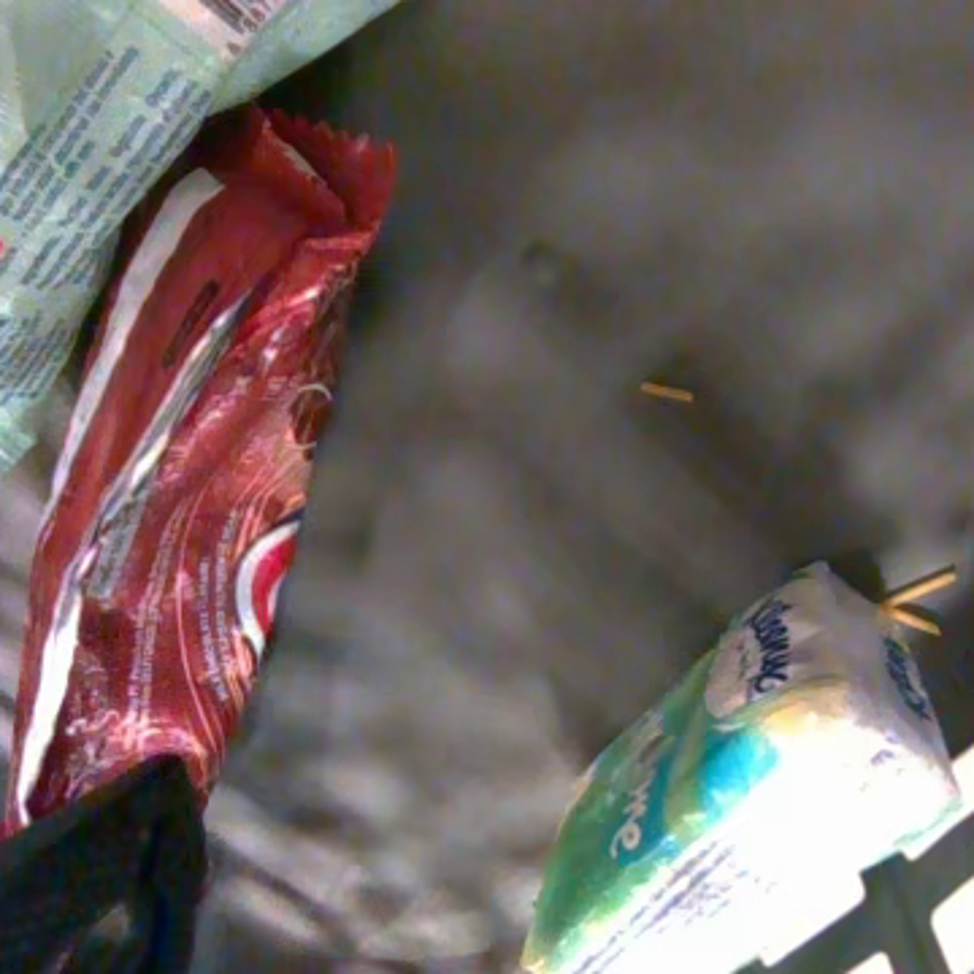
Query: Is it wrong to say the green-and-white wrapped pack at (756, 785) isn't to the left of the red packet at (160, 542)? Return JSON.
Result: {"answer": "no"}
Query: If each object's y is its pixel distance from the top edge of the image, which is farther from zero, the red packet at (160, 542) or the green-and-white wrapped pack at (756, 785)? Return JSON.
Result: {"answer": "the green-and-white wrapped pack"}
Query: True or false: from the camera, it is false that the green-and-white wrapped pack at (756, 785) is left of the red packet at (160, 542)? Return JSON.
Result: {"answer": "true"}
